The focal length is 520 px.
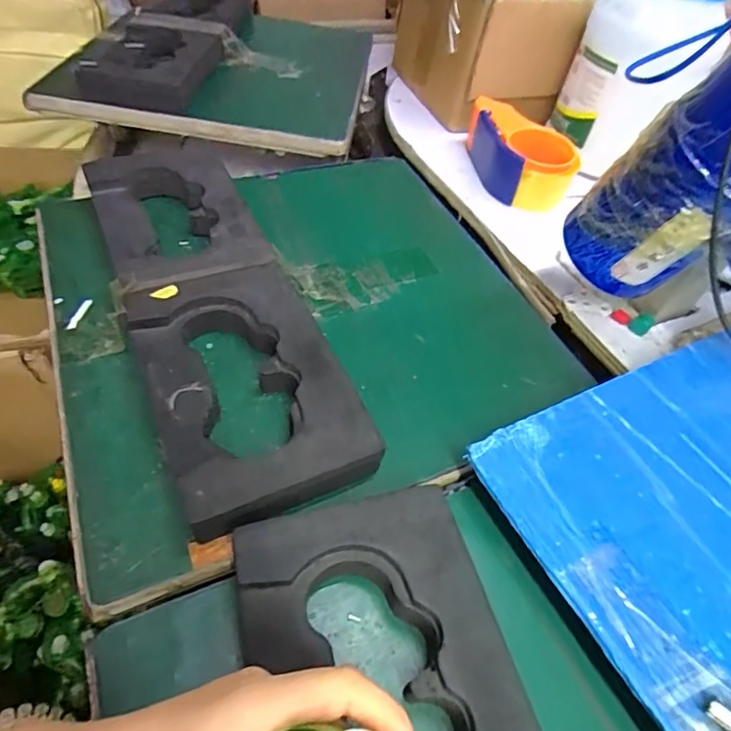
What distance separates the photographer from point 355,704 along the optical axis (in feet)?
0.665

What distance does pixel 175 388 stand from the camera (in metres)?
0.359

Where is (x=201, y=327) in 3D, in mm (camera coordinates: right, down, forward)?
(-131, -31, 415)

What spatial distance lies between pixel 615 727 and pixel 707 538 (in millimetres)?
123

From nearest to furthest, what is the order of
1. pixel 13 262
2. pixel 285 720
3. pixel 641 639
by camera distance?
1. pixel 285 720
2. pixel 641 639
3. pixel 13 262

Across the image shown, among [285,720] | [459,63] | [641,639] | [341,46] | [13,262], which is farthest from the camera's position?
[13,262]

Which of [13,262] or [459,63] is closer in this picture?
[459,63]

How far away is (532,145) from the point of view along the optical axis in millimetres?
560

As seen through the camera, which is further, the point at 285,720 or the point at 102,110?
the point at 102,110

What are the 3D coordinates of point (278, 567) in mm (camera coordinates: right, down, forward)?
(-47, 109, 283)

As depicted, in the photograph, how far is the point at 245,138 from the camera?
64.5 cm

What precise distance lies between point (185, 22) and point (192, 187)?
16.03 inches

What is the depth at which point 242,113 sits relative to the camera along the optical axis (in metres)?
0.740

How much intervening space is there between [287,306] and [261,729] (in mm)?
278

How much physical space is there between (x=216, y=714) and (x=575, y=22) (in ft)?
2.315

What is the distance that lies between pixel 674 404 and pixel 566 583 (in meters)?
0.175

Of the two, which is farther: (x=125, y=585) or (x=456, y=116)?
(x=456, y=116)

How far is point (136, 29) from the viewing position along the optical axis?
72.9 centimetres

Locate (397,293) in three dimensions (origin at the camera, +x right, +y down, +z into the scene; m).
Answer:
(0.029, -0.066, 0.482)

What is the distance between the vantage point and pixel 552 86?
0.643m

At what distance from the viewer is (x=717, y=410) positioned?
0.386m

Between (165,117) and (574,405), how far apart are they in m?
0.591

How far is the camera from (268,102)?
2.458 feet
